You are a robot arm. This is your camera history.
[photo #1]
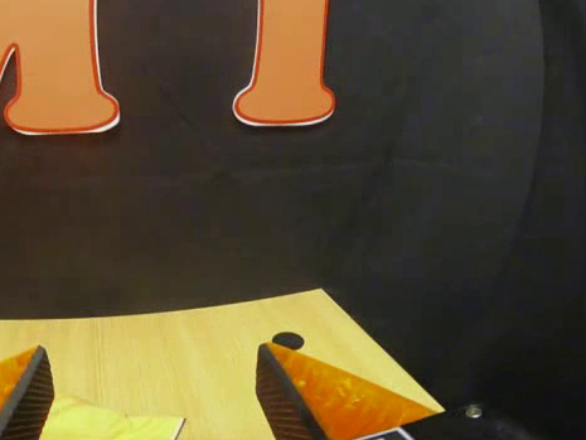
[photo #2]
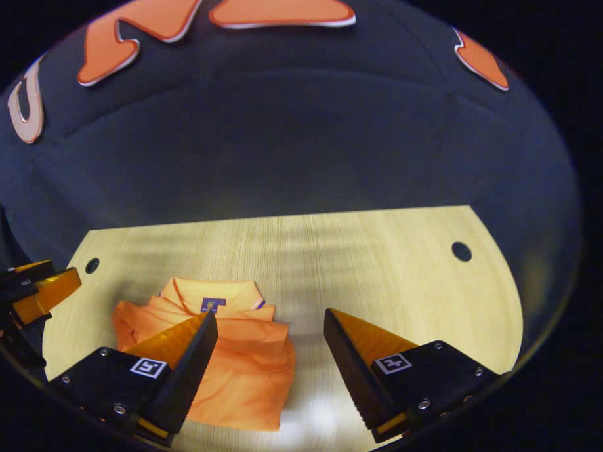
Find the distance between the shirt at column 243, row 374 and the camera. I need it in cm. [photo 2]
It's roughly 20.2 centimeters from the lens.

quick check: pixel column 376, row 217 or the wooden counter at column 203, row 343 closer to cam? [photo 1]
The wooden counter at column 203, row 343 is closest.

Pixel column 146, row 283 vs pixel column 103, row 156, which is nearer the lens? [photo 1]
Pixel column 103, row 156 is closer.

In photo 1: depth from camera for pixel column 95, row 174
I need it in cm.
Approximately 51.0 centimeters.

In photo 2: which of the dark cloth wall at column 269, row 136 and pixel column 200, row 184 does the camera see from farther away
Pixel column 200, row 184, by depth.

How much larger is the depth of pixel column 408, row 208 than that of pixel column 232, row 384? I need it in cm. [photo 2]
About 27.2 centimeters.

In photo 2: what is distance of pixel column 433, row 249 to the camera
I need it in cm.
It's 37.2 centimeters away.

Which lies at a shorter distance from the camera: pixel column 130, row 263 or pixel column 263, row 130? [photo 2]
Pixel column 263, row 130 is in front.

